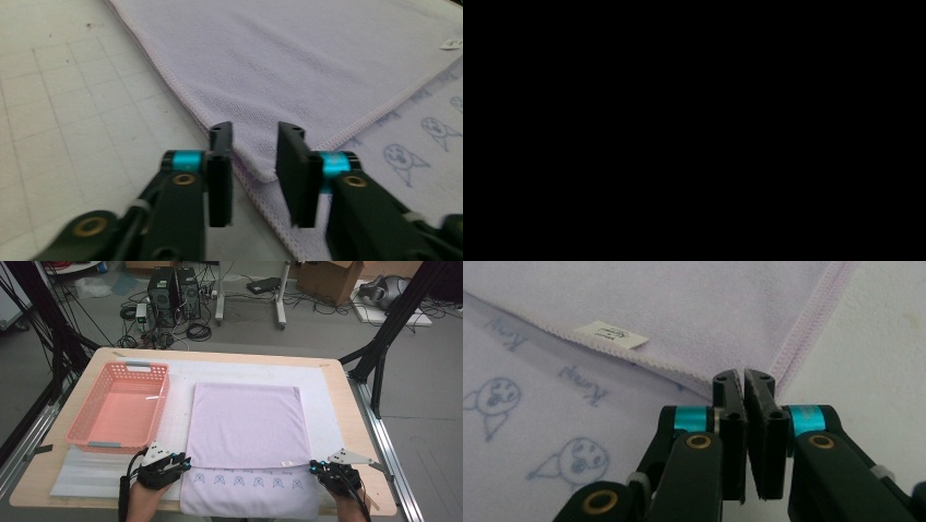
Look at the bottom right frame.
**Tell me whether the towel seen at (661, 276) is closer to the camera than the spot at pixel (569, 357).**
no

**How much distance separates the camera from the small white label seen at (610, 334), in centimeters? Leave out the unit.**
14.7

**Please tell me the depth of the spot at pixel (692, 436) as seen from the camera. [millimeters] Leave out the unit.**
72

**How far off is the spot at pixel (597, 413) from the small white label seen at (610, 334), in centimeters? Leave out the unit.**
4.2

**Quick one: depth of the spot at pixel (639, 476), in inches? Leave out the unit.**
2.6

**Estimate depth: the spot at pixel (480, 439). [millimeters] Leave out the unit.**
126

